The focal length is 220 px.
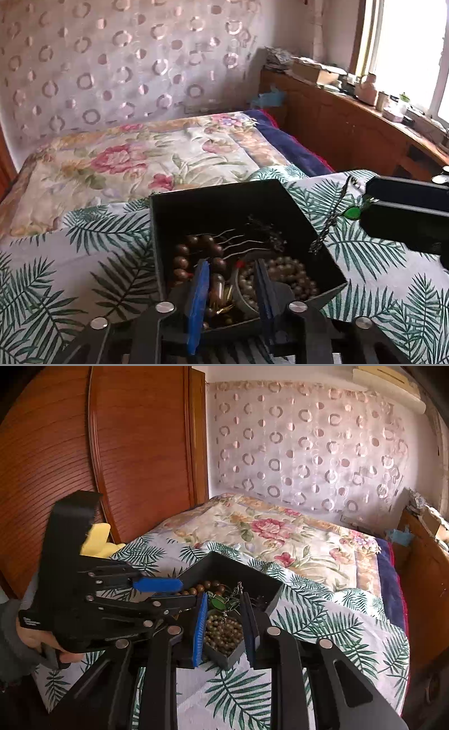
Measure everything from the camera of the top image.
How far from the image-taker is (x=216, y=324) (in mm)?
142

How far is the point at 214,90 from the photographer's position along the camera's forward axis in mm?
1887

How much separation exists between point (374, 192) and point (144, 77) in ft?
6.207

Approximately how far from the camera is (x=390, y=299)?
16.1 cm

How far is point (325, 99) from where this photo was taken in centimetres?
137.1

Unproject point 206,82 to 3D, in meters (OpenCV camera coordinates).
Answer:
(-0.165, -0.892, 1.819)

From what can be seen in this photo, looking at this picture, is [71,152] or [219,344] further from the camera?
[71,152]

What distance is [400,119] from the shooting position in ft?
3.377

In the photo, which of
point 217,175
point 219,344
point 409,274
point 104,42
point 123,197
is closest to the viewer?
point 219,344

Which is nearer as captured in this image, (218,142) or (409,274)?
(409,274)

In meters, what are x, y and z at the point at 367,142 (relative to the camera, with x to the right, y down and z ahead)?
(0.874, -0.276, 1.145)

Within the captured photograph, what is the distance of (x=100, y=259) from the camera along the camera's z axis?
0.191 meters

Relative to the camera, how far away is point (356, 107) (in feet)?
3.803

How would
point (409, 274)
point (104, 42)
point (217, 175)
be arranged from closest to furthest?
point (409, 274)
point (217, 175)
point (104, 42)

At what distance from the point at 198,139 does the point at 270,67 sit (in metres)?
1.342

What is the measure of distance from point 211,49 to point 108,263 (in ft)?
6.302

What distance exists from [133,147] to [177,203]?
0.892 metres

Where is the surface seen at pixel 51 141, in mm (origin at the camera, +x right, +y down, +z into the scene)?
(-964, -264, 937)

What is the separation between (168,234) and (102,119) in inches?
72.27

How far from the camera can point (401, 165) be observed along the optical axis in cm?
94.9

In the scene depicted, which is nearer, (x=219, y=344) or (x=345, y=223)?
(x=219, y=344)

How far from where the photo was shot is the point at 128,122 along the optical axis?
69.05 inches

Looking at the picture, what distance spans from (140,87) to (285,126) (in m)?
1.279
